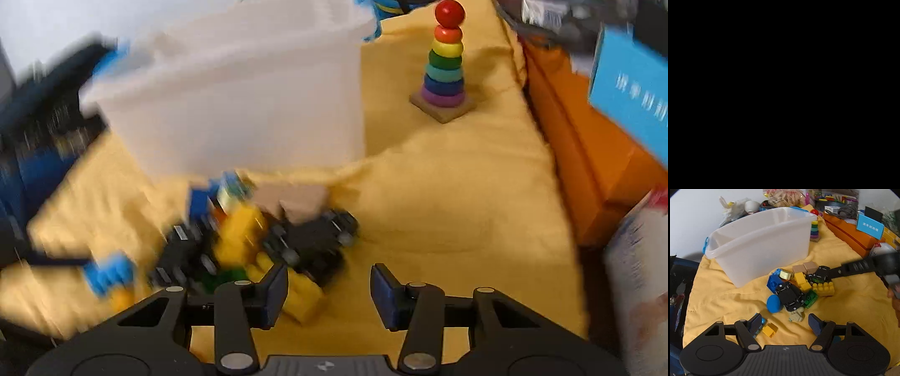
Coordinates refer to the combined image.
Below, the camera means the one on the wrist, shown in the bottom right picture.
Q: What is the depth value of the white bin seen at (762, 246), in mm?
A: Close to 202 mm.
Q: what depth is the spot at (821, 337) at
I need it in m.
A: Roughly 0.069 m from the viewpoint.
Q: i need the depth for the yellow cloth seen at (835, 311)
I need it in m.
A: 0.199 m from the camera.
